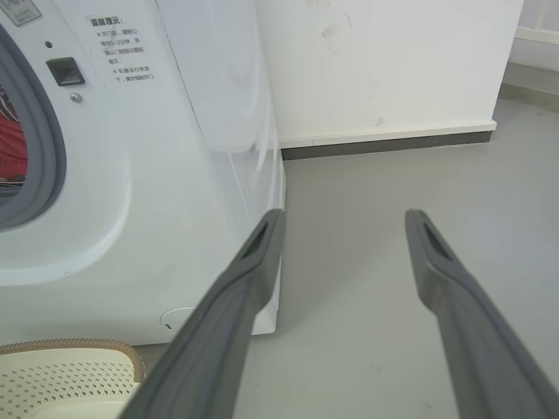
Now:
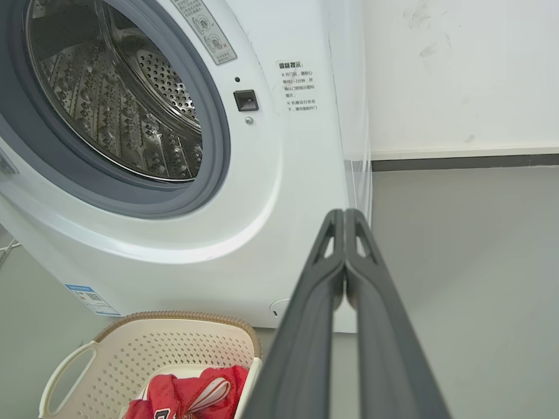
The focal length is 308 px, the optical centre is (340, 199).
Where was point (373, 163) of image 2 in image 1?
[283, 151]
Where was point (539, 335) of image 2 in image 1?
hidden
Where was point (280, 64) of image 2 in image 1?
[92, 21]
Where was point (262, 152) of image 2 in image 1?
[103, 138]
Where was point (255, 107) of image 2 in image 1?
[79, 79]
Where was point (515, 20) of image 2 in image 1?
[410, 0]
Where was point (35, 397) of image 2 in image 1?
out of view
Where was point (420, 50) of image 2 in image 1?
[319, 29]
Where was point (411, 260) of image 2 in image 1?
[325, 248]
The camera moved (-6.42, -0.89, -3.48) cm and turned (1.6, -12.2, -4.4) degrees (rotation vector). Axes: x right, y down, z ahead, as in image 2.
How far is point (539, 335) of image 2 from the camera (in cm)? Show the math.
Same point in image 1: hidden, so can't triangulate
Estimated depth ~ 56.4 cm
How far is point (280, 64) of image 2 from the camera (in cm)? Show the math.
Same point in image 1: (92, 21)
Lens distortion: too large to triangulate
Estimated depth ~ 28.6 cm
